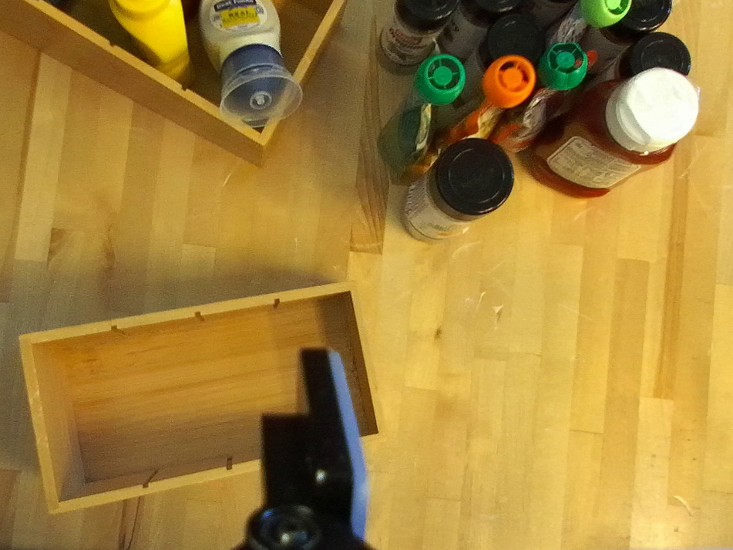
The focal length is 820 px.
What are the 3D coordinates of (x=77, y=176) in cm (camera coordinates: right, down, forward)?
(-24.5, -8.5, 66.6)

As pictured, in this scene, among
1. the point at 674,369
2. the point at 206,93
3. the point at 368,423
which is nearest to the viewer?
the point at 368,423

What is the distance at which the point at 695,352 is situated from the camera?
73.1 cm

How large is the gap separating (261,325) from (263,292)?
3.0 cm

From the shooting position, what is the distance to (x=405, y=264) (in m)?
0.701

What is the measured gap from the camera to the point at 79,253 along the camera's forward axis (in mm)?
658

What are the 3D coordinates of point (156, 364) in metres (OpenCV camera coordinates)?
(-0.172, 0.074, 0.648)

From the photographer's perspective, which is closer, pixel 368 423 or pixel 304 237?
pixel 368 423

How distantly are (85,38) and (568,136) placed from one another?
0.368 meters

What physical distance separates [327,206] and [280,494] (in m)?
0.589

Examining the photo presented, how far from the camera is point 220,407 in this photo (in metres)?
0.653

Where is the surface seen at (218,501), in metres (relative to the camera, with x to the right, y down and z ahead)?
(-0.122, 0.187, 0.651)

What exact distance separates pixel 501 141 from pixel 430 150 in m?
0.072

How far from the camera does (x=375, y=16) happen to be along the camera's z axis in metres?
0.725

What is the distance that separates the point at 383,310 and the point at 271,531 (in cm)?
59.1

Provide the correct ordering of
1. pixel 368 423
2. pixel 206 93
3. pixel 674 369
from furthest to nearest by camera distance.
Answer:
1. pixel 674 369
2. pixel 206 93
3. pixel 368 423

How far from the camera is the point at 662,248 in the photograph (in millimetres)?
738

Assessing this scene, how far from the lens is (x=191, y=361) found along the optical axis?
654mm

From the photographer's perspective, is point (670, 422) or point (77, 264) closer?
point (77, 264)

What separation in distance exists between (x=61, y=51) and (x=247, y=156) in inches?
6.85

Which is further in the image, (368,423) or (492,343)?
(492,343)

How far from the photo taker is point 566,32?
0.620 metres

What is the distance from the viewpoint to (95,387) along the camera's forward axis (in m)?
0.637
